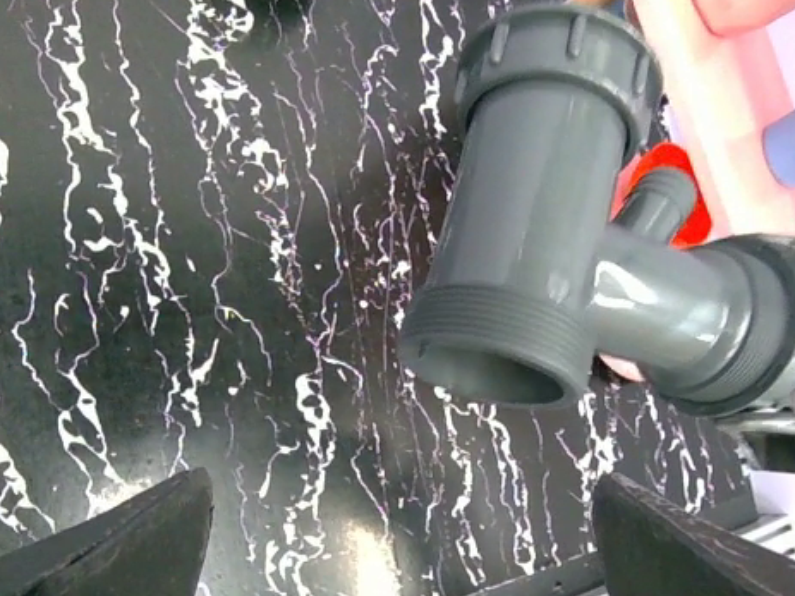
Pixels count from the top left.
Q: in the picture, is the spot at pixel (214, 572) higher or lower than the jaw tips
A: lower
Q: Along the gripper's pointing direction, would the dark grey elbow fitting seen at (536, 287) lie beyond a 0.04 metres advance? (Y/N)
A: Y
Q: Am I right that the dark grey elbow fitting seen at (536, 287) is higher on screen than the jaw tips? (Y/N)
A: Y
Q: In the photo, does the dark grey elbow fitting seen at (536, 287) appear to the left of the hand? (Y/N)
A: N
